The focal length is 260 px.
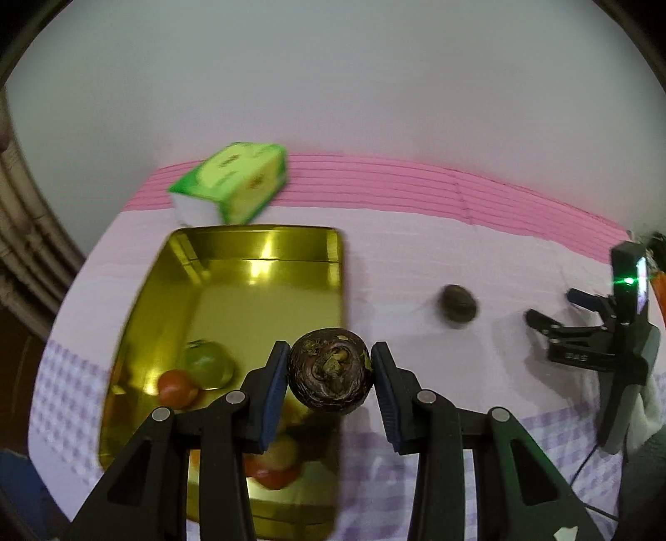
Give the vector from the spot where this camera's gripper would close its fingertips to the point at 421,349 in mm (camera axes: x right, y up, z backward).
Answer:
(76, -21, -74)

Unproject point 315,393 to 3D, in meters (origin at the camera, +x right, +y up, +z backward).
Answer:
(-0.007, -0.045, -0.098)

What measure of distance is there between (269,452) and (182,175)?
0.456 m

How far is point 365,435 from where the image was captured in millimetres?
164

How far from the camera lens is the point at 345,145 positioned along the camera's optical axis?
1.249ft

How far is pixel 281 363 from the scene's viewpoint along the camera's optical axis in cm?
9.8

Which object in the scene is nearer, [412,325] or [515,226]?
[412,325]

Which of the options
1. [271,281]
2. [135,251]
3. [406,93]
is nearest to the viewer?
[271,281]

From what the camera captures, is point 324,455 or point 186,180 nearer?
point 324,455

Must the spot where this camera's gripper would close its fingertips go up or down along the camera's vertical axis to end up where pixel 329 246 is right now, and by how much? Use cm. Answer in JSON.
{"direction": "up", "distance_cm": 6.9}

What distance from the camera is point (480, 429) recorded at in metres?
0.061

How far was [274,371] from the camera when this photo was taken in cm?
9.1

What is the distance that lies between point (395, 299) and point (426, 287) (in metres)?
0.037

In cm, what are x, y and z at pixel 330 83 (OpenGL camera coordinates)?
(-0.2, 29.7, -29.7)

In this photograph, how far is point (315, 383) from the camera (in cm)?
9.9

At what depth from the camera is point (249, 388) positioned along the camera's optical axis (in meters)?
0.083

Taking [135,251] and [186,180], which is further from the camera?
[135,251]

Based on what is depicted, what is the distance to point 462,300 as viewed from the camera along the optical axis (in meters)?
0.198

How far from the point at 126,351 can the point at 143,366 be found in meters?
0.026

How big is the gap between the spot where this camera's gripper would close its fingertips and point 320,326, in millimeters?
87

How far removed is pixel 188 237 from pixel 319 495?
0.255 metres

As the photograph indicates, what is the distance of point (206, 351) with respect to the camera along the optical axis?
0.168 m

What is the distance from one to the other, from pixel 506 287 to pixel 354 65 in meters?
0.359

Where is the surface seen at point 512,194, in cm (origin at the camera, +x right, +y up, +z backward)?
(31.8, 15.7, -35.2)

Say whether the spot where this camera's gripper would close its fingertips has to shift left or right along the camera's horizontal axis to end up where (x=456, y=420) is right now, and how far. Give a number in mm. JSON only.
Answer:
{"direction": "right", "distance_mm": 38}

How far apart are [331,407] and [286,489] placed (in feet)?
0.360

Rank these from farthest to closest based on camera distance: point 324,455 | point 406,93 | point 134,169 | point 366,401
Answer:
point 134,169
point 406,93
point 366,401
point 324,455
